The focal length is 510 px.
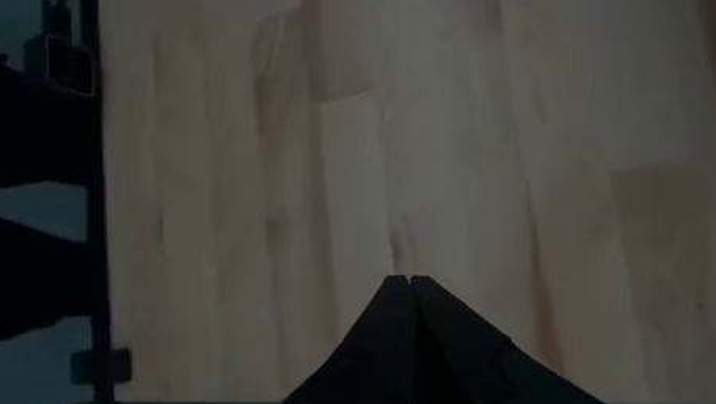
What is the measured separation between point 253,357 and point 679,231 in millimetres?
286

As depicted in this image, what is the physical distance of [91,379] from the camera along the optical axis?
398 mm

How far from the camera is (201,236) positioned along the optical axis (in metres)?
0.39

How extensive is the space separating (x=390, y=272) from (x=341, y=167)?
0.08 meters

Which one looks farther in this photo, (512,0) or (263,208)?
(263,208)

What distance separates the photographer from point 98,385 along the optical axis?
39.5 cm

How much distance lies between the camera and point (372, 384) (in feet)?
0.20

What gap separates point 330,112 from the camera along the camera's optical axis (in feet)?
1.21

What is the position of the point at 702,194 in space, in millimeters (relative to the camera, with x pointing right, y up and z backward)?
(196, 4, -287)

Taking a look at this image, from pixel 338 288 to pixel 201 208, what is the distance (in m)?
0.13

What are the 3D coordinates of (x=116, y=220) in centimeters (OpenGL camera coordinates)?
(-19.9, -1.6, -41.9)

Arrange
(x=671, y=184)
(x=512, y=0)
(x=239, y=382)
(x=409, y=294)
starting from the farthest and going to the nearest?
1. (x=239, y=382)
2. (x=512, y=0)
3. (x=671, y=184)
4. (x=409, y=294)

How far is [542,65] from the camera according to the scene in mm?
324

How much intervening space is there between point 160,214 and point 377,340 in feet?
1.21

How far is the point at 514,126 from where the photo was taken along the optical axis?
325 millimetres

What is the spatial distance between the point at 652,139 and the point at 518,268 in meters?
0.11

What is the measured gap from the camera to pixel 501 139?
32.7cm

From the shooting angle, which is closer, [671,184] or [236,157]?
[671,184]

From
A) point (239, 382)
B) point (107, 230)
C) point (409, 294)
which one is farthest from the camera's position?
point (107, 230)

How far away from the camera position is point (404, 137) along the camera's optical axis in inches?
13.70

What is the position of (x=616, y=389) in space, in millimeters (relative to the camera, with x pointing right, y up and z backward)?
(148, -107, -289)

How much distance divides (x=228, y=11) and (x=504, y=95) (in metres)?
0.23
